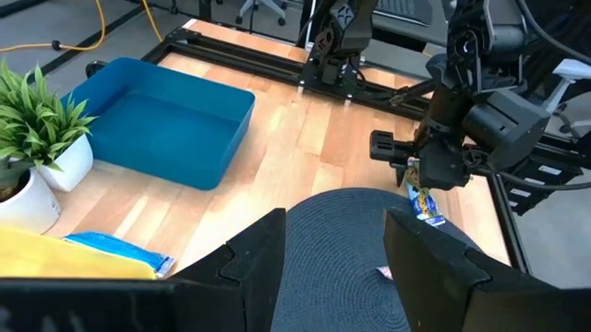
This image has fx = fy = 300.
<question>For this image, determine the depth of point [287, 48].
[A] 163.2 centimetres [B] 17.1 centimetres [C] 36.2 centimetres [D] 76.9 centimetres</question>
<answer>D</answer>
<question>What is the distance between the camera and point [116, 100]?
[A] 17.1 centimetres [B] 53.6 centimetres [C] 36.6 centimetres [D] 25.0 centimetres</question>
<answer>B</answer>
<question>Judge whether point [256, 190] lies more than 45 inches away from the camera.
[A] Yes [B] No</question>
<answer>B</answer>
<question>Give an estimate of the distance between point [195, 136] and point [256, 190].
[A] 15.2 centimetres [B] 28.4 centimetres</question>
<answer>A</answer>
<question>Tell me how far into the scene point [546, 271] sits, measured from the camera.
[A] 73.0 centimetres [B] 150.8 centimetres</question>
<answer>B</answer>
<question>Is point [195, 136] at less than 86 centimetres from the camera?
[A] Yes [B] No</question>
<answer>A</answer>
